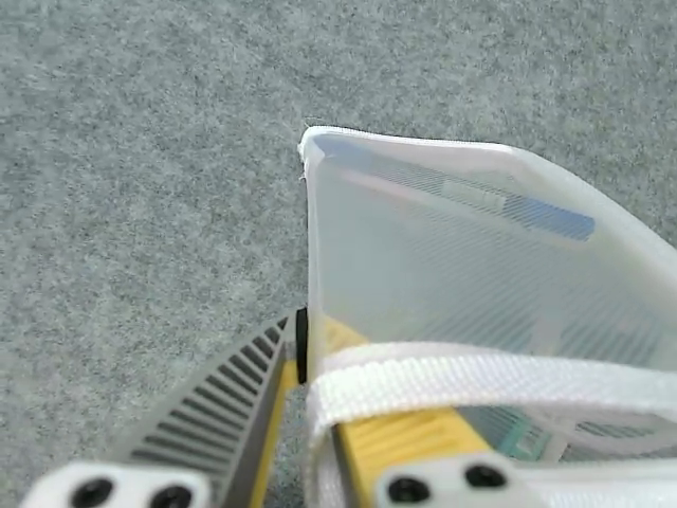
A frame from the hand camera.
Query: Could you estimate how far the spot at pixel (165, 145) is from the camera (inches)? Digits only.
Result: 10.2
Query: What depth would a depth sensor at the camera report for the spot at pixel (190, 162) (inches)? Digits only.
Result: 10.3
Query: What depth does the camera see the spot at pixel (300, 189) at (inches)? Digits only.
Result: 10.5
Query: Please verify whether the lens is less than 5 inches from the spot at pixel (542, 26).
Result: No
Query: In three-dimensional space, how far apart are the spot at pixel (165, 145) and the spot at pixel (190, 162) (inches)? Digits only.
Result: 0.6
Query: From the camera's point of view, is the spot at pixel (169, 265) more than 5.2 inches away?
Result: Yes
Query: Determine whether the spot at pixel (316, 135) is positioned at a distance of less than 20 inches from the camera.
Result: Yes
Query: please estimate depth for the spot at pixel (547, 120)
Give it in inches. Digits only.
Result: 11.4
